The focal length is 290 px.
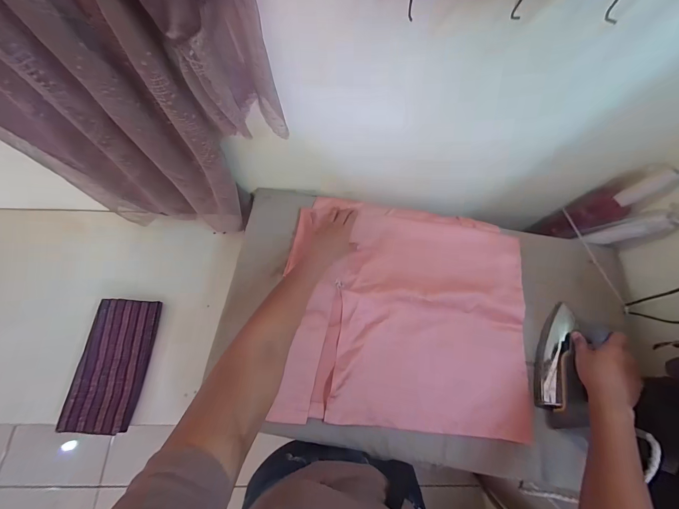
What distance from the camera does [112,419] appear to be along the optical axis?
590 mm

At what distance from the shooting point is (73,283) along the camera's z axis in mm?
1271

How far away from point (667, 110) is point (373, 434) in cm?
82.6

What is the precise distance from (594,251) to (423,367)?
49.9 centimetres

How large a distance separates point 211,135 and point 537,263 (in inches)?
26.24

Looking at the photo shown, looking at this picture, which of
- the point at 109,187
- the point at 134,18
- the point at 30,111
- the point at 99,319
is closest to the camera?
the point at 134,18

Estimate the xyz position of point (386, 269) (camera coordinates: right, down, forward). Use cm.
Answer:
(9.8, 3.0, 60.0)

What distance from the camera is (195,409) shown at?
0.260 m

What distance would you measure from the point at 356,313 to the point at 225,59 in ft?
1.479

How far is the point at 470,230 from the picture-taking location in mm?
632

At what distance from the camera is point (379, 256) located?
2.000 ft

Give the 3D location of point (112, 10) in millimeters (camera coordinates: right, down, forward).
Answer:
(-223, -240, 284)

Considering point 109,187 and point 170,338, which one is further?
point 170,338

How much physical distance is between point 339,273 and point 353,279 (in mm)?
30

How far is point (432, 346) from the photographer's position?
53.1cm

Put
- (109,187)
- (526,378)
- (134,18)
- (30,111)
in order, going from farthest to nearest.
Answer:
(109,187)
(526,378)
(30,111)
(134,18)

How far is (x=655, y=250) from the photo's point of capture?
1.936ft

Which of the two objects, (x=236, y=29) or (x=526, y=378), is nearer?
(x=236, y=29)

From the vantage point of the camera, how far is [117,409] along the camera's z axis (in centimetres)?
59.9

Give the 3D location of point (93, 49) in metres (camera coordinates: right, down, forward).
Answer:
(-0.282, -0.235, 0.331)

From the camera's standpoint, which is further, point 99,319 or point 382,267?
point 99,319

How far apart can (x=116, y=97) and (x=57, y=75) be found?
0.247 feet

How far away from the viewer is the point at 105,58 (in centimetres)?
34.5
